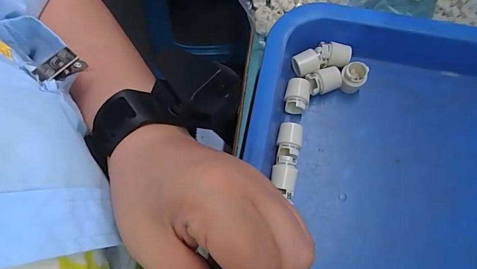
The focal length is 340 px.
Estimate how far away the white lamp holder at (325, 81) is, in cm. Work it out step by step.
Edges: (311, 85), (341, 74)
Actual size ≈ 2.8 cm
Size in the image = √((341 - 311)² + (85 - 74)²) = 32 px
Distance from the camera = focal length · actual size / size in the image = 340 · 2.8 / 32 = 29.7 cm
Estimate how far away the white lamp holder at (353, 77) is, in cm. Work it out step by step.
Edges: (353, 61), (353, 93)
Actual size ≈ 2.8 cm
Size in the image = 93 - 61 = 32 px
Distance from the camera = focal length · actual size / size in the image = 340 · 2.8 / 32 = 29.7 cm
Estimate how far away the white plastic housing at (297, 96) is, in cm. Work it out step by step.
Edges: (297, 77), (297, 114)
Actual size ≈ 3.2 cm
Size in the image = 114 - 77 = 37 px
Distance from the camera = focal length · actual size / size in the image = 340 · 3.2 / 37 = 29.4 cm
